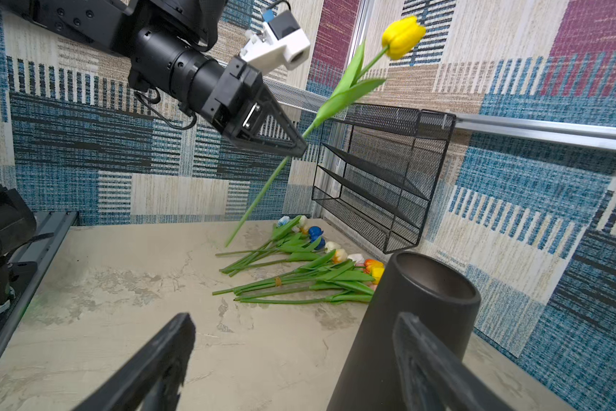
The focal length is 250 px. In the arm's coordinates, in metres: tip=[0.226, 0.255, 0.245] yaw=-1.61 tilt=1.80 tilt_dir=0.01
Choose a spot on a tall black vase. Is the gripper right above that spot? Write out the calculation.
Tall black vase: at (422, 287)
Where the gripper would land: below the image
Error right in the image ≈ 0.106 m
Error up in the image ≈ 0.085 m
Image right, in the arm's axes = (cos(yaw), sin(yaw)) = (cos(-1.61), sin(-1.61)) = (-0.039, -0.999)
Image up, in the arm's axes = (-sin(yaw), cos(yaw)) = (0.999, -0.039)
Move = error right * image right + error up * image up = 0.106 * (-0.039, -0.999) + 0.085 * (0.999, -0.039) = (0.081, -0.109) m
Goal = tip + move = (0.226, 0.255) + (0.081, -0.109) = (0.307, 0.146) m
Distance to move = sqrt(0.081^2 + (-0.109)^2) = 0.136 m
Lined up (within 0.02 m)? 0.136 >= 0.02, so no
